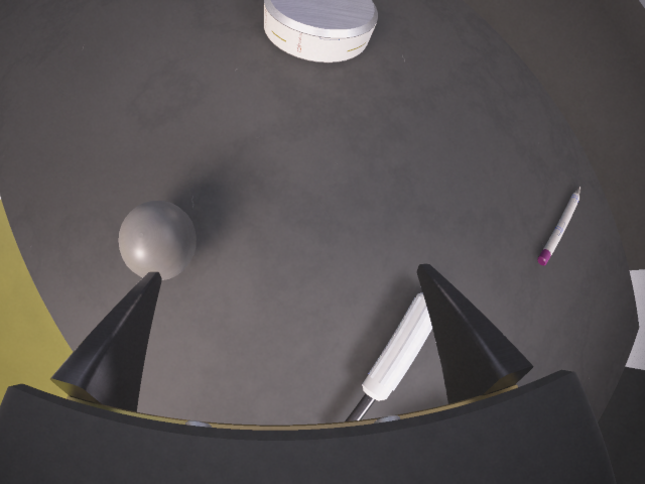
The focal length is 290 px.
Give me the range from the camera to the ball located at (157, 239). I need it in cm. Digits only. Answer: 11.7
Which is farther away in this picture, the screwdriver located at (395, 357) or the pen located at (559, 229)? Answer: pen
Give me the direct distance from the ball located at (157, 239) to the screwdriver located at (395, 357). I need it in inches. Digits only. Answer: 5.6
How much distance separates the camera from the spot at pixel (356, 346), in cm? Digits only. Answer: 17.0
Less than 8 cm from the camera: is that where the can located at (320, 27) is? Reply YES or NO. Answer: NO
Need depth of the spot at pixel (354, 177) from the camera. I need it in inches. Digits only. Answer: 7.1
